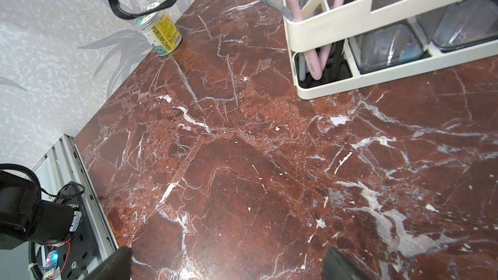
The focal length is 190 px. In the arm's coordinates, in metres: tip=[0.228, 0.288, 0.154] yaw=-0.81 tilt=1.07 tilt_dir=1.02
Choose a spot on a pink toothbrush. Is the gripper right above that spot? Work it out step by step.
Pink toothbrush: at (314, 65)
Going straight down, the gripper lands at: (282, 264)
Offset right in the image ≈ 0.080 m
Offset up in the image ≈ 0.210 m
Image right, in the arm's axes = (cos(yaw), sin(yaw)) = (cos(-0.81), sin(-0.81)) = (0.689, -0.724)
Image up, in the arm's axes = (-sin(yaw), cos(yaw)) = (0.724, 0.689)
Move = offset right * image right + offset up * image up = 0.080 * (0.689, -0.724) + 0.210 * (0.724, 0.689) = (0.207, 0.087) m
New position = tip + move = (0.228, 0.288) + (0.207, 0.087) = (0.435, 0.375) m
Distance to move = sqrt(0.207^2 + 0.087^2) = 0.225 m
Lined up (within 0.02 m)? 0.225 >= 0.02, so no
